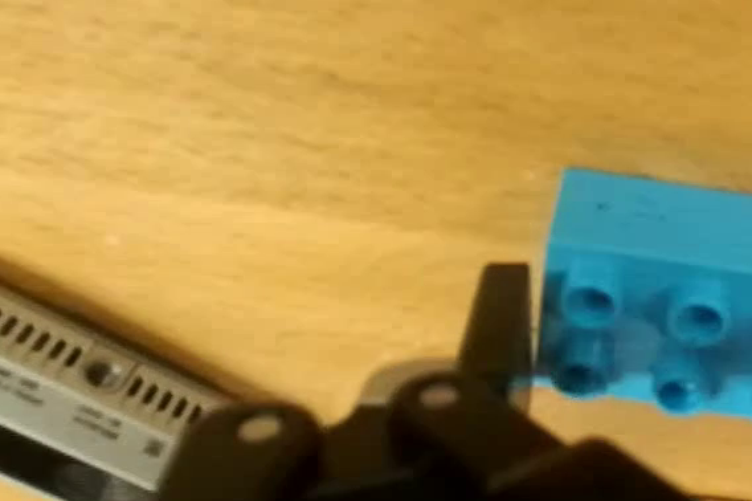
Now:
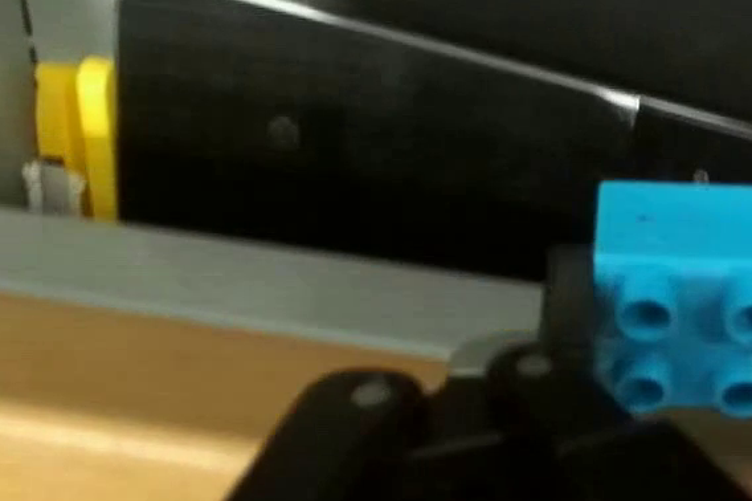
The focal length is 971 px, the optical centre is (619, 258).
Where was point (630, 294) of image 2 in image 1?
moved
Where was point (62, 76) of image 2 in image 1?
out of view
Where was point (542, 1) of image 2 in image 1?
out of view
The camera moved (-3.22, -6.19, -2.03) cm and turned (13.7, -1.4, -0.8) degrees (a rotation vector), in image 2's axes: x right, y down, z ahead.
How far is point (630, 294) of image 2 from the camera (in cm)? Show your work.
Same point in image 1: it moved, so can't triangulate
Estimated depth ≈ 14.5 cm
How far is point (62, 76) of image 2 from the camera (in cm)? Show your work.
Same point in image 1: out of view, so can't triangulate
Estimated depth ≈ 28.9 cm
